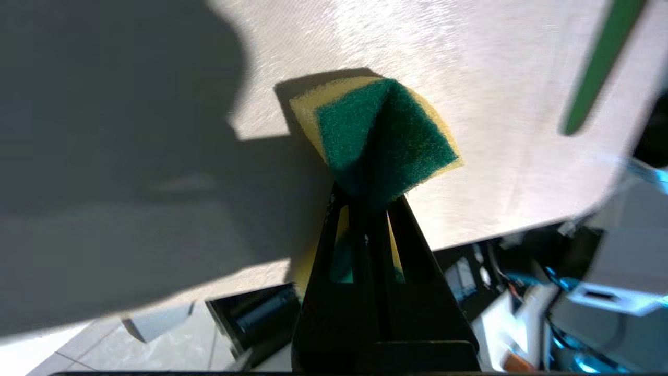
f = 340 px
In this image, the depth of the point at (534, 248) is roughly 0.474 meters.
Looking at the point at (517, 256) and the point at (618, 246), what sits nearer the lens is the point at (618, 246).
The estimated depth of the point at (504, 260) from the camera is 0.513 meters.
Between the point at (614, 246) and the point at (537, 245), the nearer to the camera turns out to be the point at (614, 246).
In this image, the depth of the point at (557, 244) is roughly 0.461 meters.
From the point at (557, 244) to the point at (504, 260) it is 0.078 meters.
